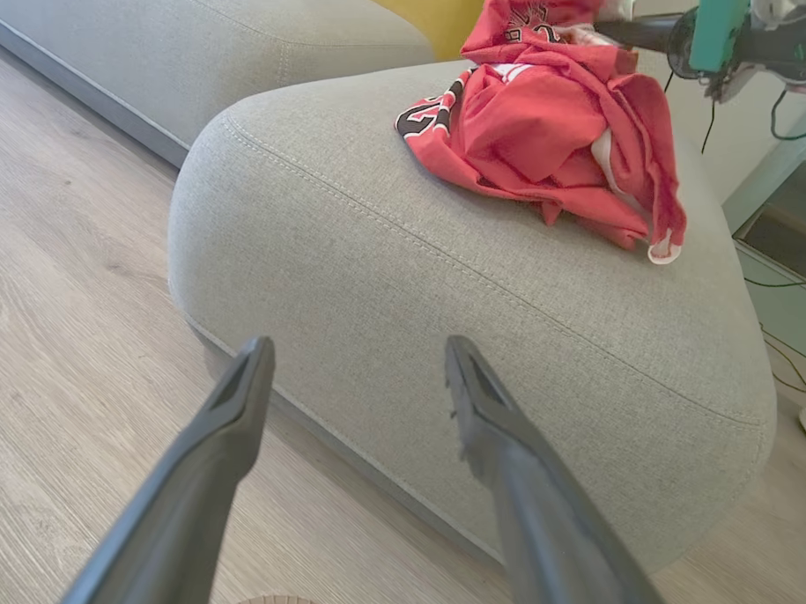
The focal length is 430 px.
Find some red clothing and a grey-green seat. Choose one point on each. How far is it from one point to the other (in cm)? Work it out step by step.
Red clothing: pixel (550, 126), depth: about 28.2 cm
Grey-green seat: pixel (426, 285), depth: about 30.9 cm
Difference in the image plane: about 13.1 cm
Depth difference = 30.9 - 28.2 = 2.7 cm
Total distance = sqrt(difference in the image plane^2 + depth difference^2) = sqrt(13.1^2 + 2.7^2) = 13.4 cm
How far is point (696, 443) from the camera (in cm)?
27.5
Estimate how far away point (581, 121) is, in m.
0.280
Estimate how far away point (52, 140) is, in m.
0.823
